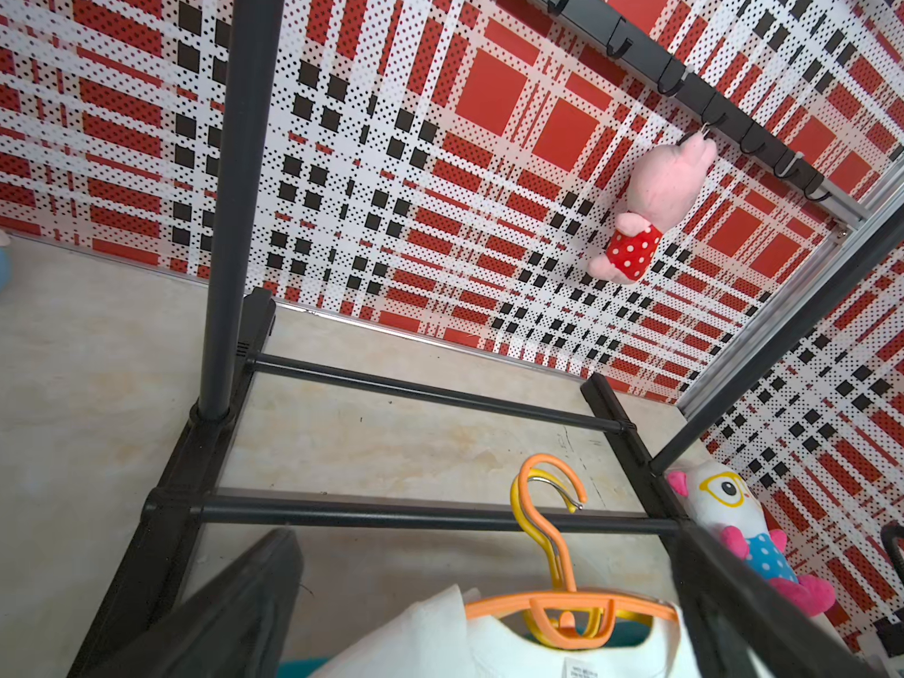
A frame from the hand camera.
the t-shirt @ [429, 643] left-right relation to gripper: Left
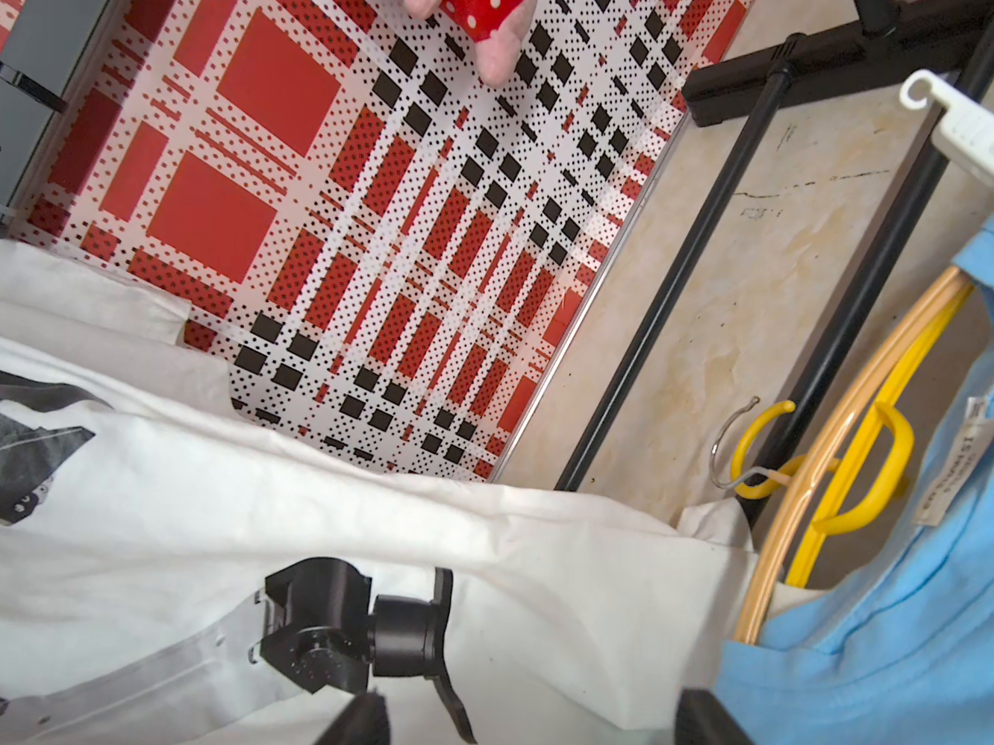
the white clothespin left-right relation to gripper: Right
